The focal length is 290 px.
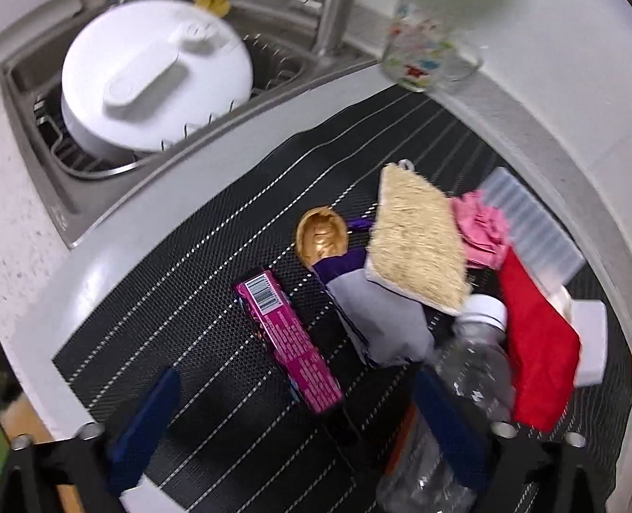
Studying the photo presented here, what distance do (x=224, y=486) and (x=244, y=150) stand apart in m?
0.220

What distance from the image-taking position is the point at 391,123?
256 mm

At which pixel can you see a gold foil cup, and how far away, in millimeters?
(322, 237), 165 millimeters

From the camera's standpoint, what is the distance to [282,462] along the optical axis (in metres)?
0.125

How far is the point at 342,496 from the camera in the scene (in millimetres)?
122

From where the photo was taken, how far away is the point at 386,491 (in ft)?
0.325

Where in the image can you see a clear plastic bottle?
[480, 370]

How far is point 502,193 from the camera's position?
0.665 ft

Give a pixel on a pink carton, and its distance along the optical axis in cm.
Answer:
(285, 343), 13.1 cm

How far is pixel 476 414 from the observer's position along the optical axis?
2.86 inches

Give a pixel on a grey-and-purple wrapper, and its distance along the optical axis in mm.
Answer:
(379,320), 146 mm

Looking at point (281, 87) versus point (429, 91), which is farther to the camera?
point (429, 91)

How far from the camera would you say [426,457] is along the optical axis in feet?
0.332

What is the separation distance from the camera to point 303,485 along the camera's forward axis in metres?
0.121

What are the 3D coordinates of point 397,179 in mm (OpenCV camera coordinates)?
(57, -54, 193)

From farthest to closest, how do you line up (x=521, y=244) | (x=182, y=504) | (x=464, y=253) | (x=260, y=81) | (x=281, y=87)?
(x=260, y=81) > (x=281, y=87) > (x=521, y=244) > (x=464, y=253) > (x=182, y=504)

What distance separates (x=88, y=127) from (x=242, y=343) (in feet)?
0.781

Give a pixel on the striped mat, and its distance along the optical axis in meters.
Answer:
(224, 443), 0.123 meters

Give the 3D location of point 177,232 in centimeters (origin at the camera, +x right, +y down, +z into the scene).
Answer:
(-8.5, -1.6, 16.6)

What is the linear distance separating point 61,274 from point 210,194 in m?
0.117

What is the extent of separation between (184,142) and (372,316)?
0.593 ft
